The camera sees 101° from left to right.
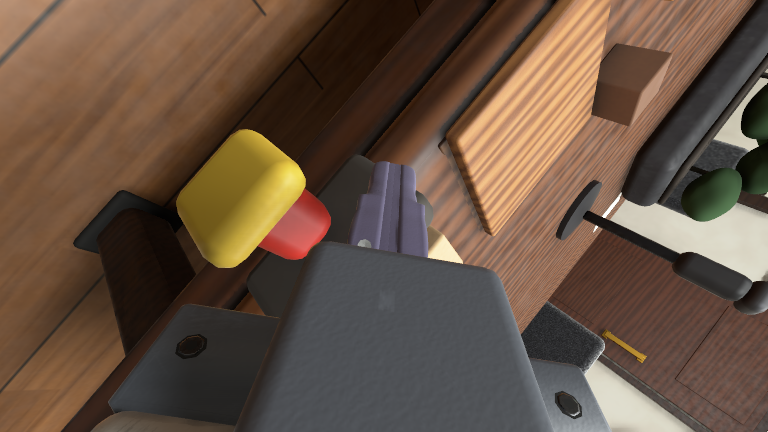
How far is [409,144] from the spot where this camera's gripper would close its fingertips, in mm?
137

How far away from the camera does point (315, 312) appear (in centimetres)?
3.9

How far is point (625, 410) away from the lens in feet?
9.979

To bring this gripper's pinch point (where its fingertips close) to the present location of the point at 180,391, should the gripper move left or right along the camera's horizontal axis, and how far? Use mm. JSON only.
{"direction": "left", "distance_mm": 36}

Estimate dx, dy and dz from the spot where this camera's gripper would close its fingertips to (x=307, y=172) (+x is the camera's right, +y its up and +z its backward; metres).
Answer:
(-0.088, 0.027, -0.181)

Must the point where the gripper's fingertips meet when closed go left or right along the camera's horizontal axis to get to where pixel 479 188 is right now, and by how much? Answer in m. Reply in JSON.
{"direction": "right", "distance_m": 0.101}

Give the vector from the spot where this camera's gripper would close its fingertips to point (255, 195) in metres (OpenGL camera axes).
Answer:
(-0.051, -0.012, 0.052)

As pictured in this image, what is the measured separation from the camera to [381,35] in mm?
1068

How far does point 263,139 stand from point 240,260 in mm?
51

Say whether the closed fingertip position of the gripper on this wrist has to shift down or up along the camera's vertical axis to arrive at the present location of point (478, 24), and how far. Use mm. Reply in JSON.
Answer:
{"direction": "up", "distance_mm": 173}

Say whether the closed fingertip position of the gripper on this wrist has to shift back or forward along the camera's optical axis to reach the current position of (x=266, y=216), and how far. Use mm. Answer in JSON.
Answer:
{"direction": "back", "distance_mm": 49}

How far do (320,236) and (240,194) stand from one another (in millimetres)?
58

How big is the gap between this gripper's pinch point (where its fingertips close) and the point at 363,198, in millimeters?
44

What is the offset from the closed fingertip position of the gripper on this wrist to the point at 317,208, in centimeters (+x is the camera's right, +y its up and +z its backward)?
(-3.8, -1.6, 0.5)

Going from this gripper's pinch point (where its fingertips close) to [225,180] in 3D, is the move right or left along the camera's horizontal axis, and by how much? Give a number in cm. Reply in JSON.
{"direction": "left", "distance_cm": 6.6}

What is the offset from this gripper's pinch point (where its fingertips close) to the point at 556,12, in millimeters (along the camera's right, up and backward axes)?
(152, 164, -123)

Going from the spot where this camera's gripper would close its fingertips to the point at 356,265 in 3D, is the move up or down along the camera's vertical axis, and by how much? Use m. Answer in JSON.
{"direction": "down", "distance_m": 0.027}

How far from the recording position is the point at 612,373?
3.189 m

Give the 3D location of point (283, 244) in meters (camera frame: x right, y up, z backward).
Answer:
(-0.048, -0.014, -0.154)

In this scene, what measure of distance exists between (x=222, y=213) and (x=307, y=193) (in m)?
0.048
